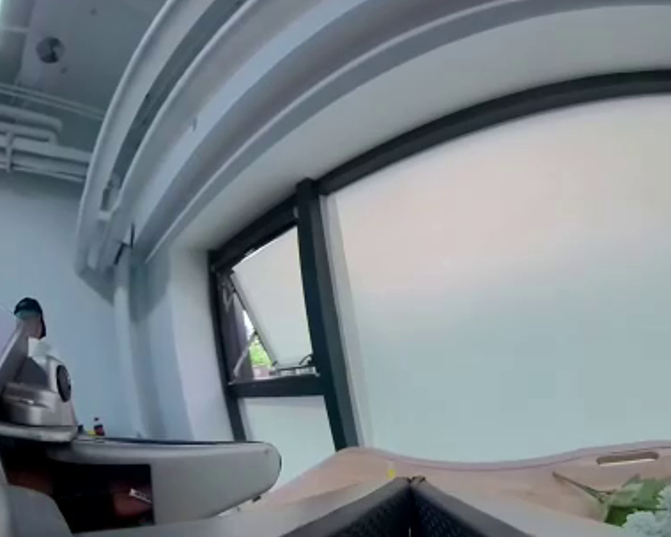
Along the camera's viewing axis, the point at column 569, row 149 is 65 cm out.
The distance between the lens and the point at column 555, row 202 is 66 cm.
distance from the point at column 197, row 153 to the point at column 301, row 176 is roughly 53 cm
Straight-line distance, the point at column 569, row 149 to the point at column 555, row 202: 20 cm.
The z-distance from the camera to the point at column 301, row 176 is 120 cm.
The distance between the lens and the point at column 330, row 163 is 115 cm.
In camera coordinates, the point at column 346, row 389 has a depth of 100 cm.
